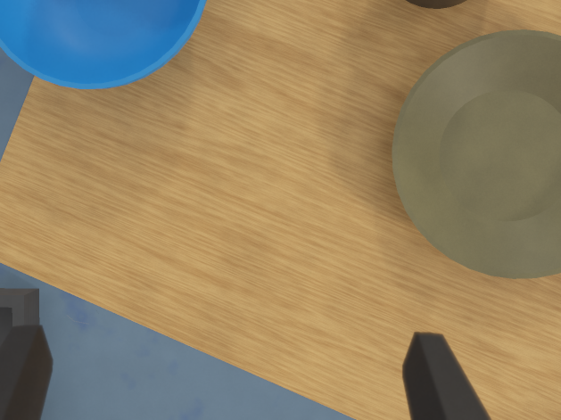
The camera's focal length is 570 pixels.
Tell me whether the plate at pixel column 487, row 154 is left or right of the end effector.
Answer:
right
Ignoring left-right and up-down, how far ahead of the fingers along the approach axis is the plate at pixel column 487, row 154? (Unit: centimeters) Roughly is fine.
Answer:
20 centimeters
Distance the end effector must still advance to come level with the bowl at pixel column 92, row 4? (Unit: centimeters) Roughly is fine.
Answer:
28 centimeters
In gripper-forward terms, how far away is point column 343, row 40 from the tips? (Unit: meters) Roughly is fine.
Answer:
0.26 meters
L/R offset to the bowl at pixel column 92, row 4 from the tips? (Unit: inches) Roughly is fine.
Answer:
left 4 inches
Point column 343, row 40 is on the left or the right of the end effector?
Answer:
right
